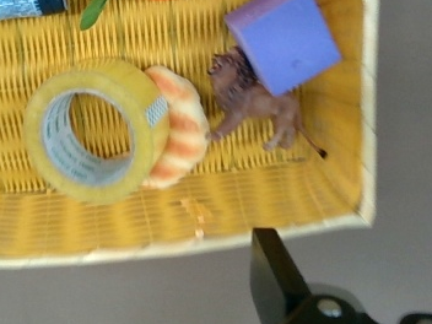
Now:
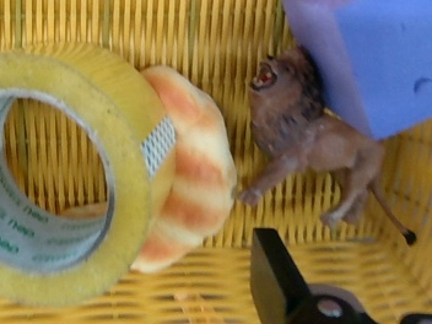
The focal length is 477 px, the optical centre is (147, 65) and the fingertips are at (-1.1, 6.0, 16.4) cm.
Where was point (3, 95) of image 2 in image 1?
[69, 92]
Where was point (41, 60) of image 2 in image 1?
[88, 73]
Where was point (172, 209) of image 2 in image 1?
[170, 148]
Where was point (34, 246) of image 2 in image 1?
[95, 174]
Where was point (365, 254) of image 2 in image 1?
[298, 167]
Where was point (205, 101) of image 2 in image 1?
[183, 83]
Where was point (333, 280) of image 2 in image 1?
[277, 185]
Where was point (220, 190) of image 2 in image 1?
[197, 134]
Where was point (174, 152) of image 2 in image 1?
[167, 114]
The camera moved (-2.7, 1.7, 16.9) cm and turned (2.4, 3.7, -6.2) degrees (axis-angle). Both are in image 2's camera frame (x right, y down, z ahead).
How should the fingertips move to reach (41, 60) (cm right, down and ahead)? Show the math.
Same point in image 1: (88, 73)
Lens distortion: small
With the camera's turn undone = (88, 73) rotated by (-2.4, -3.7, 6.2) degrees = (55, 85)
Parallax in y = 85 - 60 = 25 px
Pixels from centre = 85 - 65 = 20 px
Depth = (focal length × move down - pixels from centre × move ahead) / parallax = (477 × 1.7 - 20 × 16.9) / 25 = (810.9 - 338) / 25 = 472.9 / 25 = 18.9 cm
Right of the camera = (x - centre x) × depth / focal length = (41 - 147) × 18.9 / 477 = -4.2 cm
Down from the camera = (y - centre y) × depth / focal length = (60 - 65) × 18.9 / 477 = -0.2 cm
Offset = (right, down, depth) - fingertips = (-4.2, -0.2, 18.9) - (-1.1, 6.0, 16.4) = (-3.1, -6.2, 2.5) cm
Between the fingers? no
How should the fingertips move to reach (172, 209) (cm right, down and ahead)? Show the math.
Same point in image 1: (170, 148)
Lens distortion: small
With the camera's turn undone = (170, 148) rotated by (-2.4, -3.7, 6.2) degrees = (129, 169)
Parallax in x = 129 - 172 = -43 px
Pixels from centre = 129 - 147 = -18 px
Depth = (focal length × move right - pixels from centre × move ahead) / parallax = (477 × (-2.7) - (-18) × 16.9) / (-43) = (-1287.9 - (-304.2)) / (-43) = -983.7 / (-43) = 22.9 cm
Right of the camera = (x - centre x) × depth / focal length = (172 - 147) × 22.9 / 477 = 1.2 cm
Down from the camera = (y - centre y) × depth / focal length = (209 - 65) × 22.9 / 477 = 6.9 cm
Offset = (right, down, depth) - fingertips = (1.2, 6.9, 22.9) - (-1.1, 6.0, 16.4) = (2.3, 0.9, 6.5) cm
Between the fingers? no
